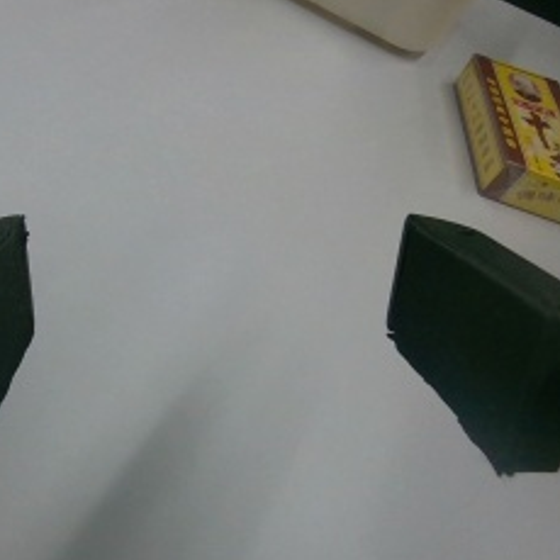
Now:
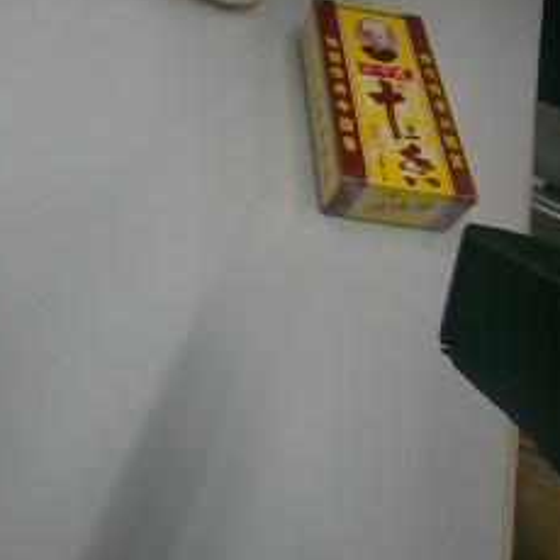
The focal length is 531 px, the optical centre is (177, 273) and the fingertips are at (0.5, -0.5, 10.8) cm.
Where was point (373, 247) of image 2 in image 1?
[521, 226]
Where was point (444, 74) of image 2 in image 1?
out of view
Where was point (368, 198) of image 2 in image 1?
[523, 184]
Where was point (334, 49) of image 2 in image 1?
[493, 86]
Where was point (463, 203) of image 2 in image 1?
out of view
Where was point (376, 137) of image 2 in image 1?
[530, 144]
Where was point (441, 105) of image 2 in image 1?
out of view
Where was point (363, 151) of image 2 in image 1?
[522, 150]
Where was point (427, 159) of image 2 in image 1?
out of view
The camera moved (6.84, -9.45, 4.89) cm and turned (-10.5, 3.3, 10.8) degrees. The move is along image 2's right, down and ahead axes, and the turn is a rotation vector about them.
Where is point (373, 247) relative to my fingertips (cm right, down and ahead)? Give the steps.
Same point in image 1: (521, 226)
Lens distortion: small
With the camera's turn undone = (521, 226) rotated by (10.5, -3.3, -10.8) degrees = (469, 67)
Shift in y = 67 - 247 = -180 px
Pixels from centre = 67 - 273 = -206 px
Depth = (focal length * move down - pixels from centre * move ahead) / shift = (531 * (-9.45) - (-206) * 4.89) / (-180) = (-5017.95 - (-1007.34)) / (-180) = -4010.61 / (-180) = 22.3 cm
Right of the camera = (x - centre x) * depth / focal length = (373 - 177) * 22.3 / 531 = 8.2 cm
Down from the camera = (y - centre y) * depth / focal length = (247 - 273) * 22.3 / 531 = -1.1 cm
From the fingertips = (right, down, depth) - fingertips = (8.2, -1.1, 22.3) - (0.5, -0.5, 10.8) = (7.7, -0.6, 11.5) cm
Between the fingers? no
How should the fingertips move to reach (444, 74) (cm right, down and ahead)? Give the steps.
Same point in image 1: out of view, so can't triangulate
Estimated depth ~ 29.3 cm
Right of the camera ~ 14.9 cm
Down from the camera ~ -11.1 cm
From the fingertips = (right, down, depth) - fingertips = (14.9, -11.1, 29.3) - (0.5, -0.5, 10.8) = (14.4, -10.6, 18.5) cm
Between the fingers? no
